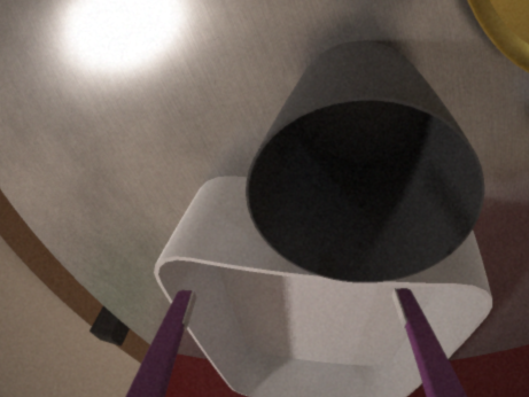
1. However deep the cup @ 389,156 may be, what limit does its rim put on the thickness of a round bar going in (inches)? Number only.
3.7
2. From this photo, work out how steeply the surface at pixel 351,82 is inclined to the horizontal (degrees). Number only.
88
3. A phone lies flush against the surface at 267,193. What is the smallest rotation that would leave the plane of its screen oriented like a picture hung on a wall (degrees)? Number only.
2
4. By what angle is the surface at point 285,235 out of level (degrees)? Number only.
89
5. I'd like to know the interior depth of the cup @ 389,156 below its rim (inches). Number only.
4.0
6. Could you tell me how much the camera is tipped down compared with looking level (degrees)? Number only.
46
